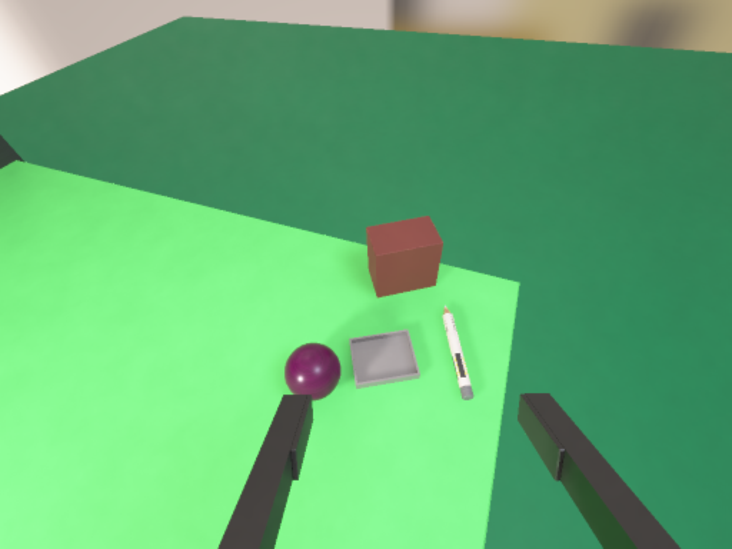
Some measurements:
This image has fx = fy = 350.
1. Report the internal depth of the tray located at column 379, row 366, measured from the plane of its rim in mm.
9
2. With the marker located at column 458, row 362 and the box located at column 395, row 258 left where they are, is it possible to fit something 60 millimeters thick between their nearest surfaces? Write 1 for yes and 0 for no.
0
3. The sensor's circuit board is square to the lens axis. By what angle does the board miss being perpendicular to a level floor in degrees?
50
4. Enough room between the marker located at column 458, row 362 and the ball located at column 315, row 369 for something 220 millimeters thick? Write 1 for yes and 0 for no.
0
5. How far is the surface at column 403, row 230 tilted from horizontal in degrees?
0
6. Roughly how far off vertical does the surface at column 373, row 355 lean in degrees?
90
